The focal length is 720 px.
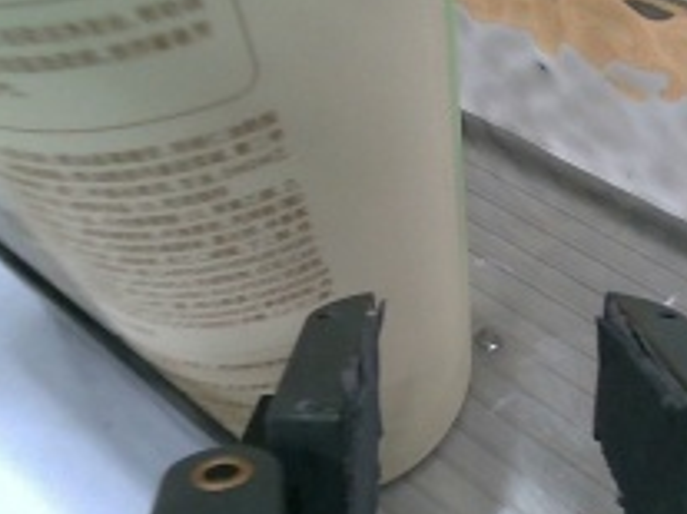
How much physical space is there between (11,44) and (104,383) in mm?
169

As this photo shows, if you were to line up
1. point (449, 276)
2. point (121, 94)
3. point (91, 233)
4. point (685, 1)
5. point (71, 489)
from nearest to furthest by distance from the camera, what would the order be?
point (121, 94), point (91, 233), point (449, 276), point (685, 1), point (71, 489)

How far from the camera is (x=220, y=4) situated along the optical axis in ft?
0.248

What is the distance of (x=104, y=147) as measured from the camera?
0.283 feet

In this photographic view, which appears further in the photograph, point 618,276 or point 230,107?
point 618,276

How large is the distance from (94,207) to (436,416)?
4.24 inches

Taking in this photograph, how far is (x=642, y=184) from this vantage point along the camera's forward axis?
0.228 metres

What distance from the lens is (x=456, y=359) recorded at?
171mm

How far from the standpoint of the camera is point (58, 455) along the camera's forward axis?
217 millimetres

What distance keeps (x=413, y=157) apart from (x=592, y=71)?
13.0cm

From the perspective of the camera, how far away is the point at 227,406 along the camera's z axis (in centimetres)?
13.9

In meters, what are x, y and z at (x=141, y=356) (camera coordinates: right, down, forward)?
(-0.037, 0.019, 0.140)

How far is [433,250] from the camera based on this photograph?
0.386 ft

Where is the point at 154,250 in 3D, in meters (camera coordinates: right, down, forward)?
(-0.025, -0.001, 0.101)

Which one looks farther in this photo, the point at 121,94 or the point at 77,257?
the point at 77,257

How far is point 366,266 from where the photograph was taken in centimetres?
10.9

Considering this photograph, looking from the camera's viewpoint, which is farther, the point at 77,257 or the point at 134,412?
the point at 134,412

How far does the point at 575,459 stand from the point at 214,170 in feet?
0.455

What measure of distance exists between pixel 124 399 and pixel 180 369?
10.1 cm

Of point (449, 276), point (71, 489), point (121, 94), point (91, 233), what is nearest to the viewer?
point (121, 94)

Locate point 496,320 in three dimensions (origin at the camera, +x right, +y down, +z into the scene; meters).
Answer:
(0.047, 0.019, 0.215)

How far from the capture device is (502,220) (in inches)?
9.31
